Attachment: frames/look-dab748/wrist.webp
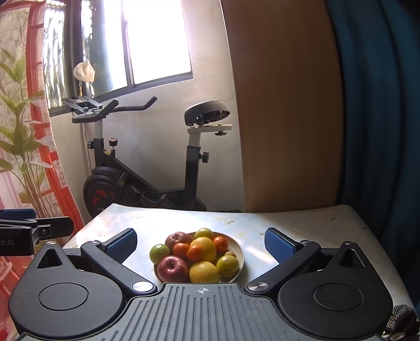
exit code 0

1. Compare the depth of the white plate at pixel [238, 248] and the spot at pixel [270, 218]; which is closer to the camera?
the white plate at pixel [238, 248]
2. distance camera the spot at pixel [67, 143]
approximately 1155 millimetres
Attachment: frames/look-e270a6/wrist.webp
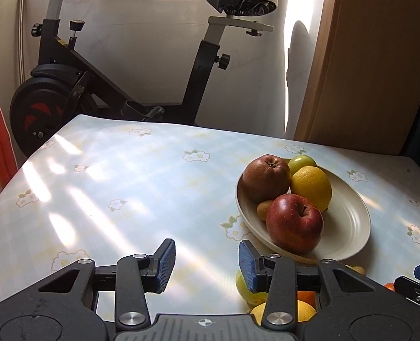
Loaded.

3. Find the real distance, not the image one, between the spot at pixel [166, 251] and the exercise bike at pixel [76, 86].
approximately 844 millimetres
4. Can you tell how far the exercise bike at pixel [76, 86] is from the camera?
approximately 753 millimetres
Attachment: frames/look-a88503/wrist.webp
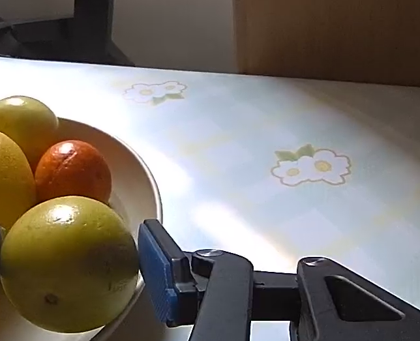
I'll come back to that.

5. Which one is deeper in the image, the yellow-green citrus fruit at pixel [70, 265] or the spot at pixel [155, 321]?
the spot at pixel [155, 321]
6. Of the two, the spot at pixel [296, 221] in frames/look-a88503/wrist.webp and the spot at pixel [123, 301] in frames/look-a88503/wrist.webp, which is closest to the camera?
the spot at pixel [123, 301] in frames/look-a88503/wrist.webp
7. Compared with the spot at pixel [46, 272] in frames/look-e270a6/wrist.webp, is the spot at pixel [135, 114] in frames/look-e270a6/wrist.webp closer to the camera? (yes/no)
no
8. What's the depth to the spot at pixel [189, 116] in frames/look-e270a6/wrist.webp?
approximately 857 millimetres
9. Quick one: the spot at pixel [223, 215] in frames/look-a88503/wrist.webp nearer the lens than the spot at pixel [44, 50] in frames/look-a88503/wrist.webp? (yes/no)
yes
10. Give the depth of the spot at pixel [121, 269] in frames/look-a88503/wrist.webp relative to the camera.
approximately 131 millimetres
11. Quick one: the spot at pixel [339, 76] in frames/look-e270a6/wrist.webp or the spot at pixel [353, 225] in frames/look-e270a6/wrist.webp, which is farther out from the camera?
the spot at pixel [339, 76] in frames/look-e270a6/wrist.webp
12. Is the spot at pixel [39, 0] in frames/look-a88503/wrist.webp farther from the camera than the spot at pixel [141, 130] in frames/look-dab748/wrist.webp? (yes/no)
no
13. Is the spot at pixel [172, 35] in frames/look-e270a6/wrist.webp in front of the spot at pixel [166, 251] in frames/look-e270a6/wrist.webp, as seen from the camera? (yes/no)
no
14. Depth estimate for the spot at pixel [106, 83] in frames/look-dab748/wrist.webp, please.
approximately 1295 millimetres
